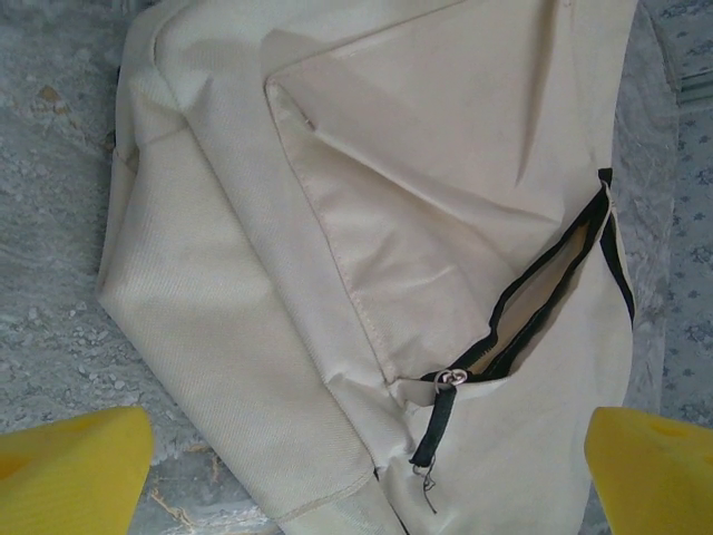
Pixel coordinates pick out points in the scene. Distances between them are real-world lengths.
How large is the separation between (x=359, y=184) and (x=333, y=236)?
2.6 cm

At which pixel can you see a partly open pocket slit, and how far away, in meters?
(557, 290), 0.273 meters

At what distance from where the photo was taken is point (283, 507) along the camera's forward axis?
19.3 cm

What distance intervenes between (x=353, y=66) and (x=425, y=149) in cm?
5.3

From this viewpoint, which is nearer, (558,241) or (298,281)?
(298,281)

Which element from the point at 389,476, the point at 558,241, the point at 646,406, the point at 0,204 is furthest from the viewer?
the point at 646,406

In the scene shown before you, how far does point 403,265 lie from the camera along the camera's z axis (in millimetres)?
200

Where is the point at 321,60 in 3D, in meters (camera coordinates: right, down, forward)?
(-0.016, -0.083, 0.173)

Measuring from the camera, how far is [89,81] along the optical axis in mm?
151

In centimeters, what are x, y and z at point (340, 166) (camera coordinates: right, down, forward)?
(-0.9, -4.1, 17.8)

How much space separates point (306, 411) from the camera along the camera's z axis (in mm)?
185

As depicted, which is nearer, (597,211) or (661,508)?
(661,508)

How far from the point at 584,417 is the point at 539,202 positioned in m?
0.167

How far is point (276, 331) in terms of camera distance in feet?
0.569

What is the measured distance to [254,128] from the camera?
15.3 centimetres

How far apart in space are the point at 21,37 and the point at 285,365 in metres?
0.143

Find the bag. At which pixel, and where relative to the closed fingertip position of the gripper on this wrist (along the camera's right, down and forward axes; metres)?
[335,223], offset (-0.012, -0.053, 0.084)

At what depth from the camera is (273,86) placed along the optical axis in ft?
0.524

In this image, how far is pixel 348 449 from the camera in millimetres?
196
